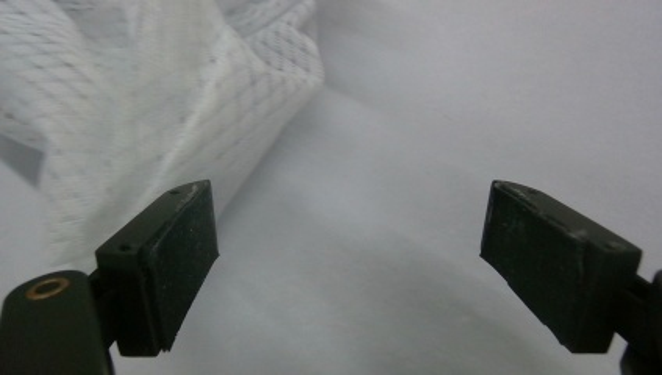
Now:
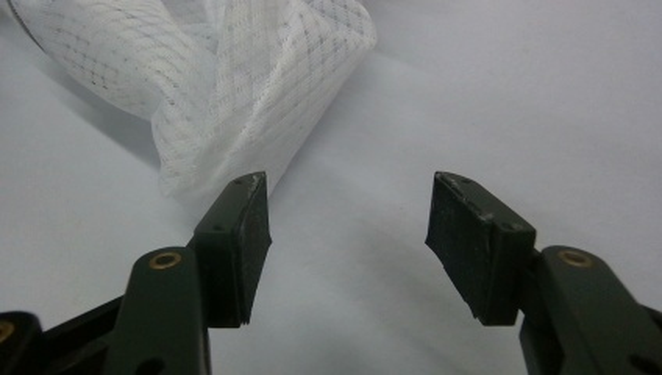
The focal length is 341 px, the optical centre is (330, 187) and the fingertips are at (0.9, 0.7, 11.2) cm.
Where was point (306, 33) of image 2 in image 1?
[234, 74]
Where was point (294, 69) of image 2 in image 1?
[216, 116]
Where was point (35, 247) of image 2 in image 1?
out of view
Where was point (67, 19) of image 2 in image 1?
out of view
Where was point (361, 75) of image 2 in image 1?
[308, 116]
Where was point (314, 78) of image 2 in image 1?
[244, 125]
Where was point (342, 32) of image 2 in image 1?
[281, 71]
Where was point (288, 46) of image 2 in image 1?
[210, 89]
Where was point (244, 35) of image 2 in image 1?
[153, 76]
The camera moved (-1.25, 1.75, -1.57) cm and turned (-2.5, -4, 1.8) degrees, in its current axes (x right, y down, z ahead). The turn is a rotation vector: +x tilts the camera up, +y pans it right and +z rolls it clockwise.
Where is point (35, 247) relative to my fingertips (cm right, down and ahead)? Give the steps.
Same point in image 1: out of view, so can't triangulate
Estimated depth ≈ 16.1 cm
Right of the camera ≈ -14.1 cm
Down from the camera ≈ 2.9 cm
From the fingertips = (right, down, depth) − fingertips = (-14.1, 2.9, 16.1) − (0.9, 0.7, 11.2) = (-15.0, 2.2, 4.9) cm
Between the fingers? no
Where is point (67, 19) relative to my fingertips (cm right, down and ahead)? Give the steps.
Same point in image 1: out of view, so can't triangulate
Estimated depth ≈ 13.8 cm
Right of the camera = (x − centre x) × depth ÷ focal length = (67 − 330) × 13.8 ÷ 341 = -10.6 cm
Down from the camera = (y − centre y) × depth ÷ focal length = (19 − 187) × 13.8 ÷ 341 = -6.8 cm
From the fingertips = (right, down, depth) − fingertips = (-10.6, -6.8, 13.8) − (0.9, 0.7, 11.2) = (-11.5, -7.5, 2.6) cm
Between the fingers? no
